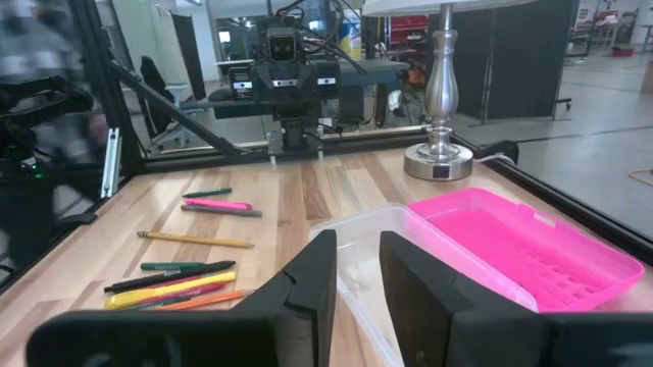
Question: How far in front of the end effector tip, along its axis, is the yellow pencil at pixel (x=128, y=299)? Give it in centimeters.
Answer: 19 cm

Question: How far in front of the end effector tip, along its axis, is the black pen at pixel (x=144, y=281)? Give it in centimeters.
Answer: 22 cm

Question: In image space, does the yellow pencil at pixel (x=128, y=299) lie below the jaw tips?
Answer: Yes

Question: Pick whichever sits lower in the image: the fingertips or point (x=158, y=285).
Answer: Point (x=158, y=285)

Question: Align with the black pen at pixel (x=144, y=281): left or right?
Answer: Left

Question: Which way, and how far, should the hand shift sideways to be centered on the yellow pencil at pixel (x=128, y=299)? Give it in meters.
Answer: Left: 0.22 m

